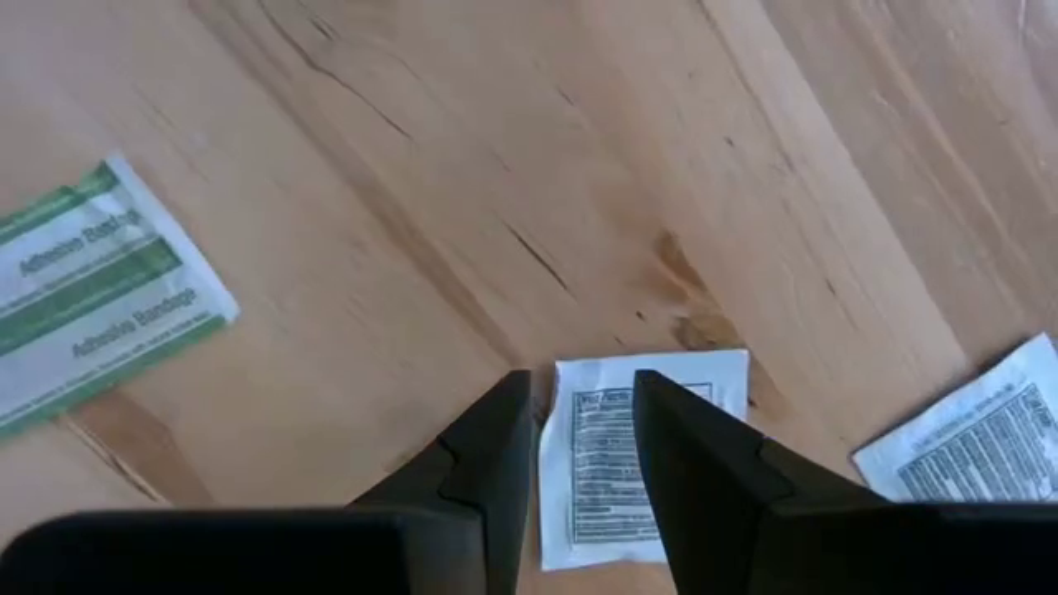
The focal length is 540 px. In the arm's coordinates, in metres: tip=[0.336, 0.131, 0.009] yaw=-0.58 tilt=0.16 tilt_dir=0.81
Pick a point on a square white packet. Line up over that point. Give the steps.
Square white packet: at (605, 461)
Spot straight below the gripper: (576, 344)
Error right in the picture ≈ 0.009 m
Error up in the picture ≈ -0.034 m
Picture right, in the arm's axes = (cos(yaw), sin(yaw)) = (cos(-0.58), sin(-0.58)) = (0.836, -0.548)
Picture up, in the arm's axes = (-sin(yaw), cos(yaw)) = (0.548, 0.836)
Move = error right × picture right + error up × picture up = 0.009 × (0.836, -0.548) + (-0.034) × (0.548, 0.836) = (-0.011, -0.033) m
Target = tip + move = (0.336, 0.131) + (-0.011, -0.033) = (0.325, 0.098) m
Distance to move = √((-0.011)² + (-0.033)²) = 0.035 m
Lined up before the move (within 0.02 m)? 0.035 ≥ 0.02, so no
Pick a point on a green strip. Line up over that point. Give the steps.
Green strip: at (100, 298)
Spot straight below the gripper: (576, 344)
Error right in the picture ≈ -0.116 m
Error up in the picture ≈ 0.014 m
Picture right, in the arm's axes = (cos(yaw), sin(yaw)) = (cos(-0.58), sin(-0.58)) = (0.836, -0.548)
Picture up, in the arm's axes = (-sin(yaw), cos(yaw)) = (0.548, 0.836)
Move = error right × picture right + error up × picture up = -0.116 × (0.836, -0.548) + 0.014 × (0.548, 0.836) = (-0.089, 0.075) m
Target = tip + move = (0.336, 0.131) + (-0.089, 0.075) = (0.247, 0.206) m
Distance to move = √((-0.089)² + 0.075²) = 0.116 m
Lined up before the move (within 0.02 m)? 0.116 ≥ 0.02, so no
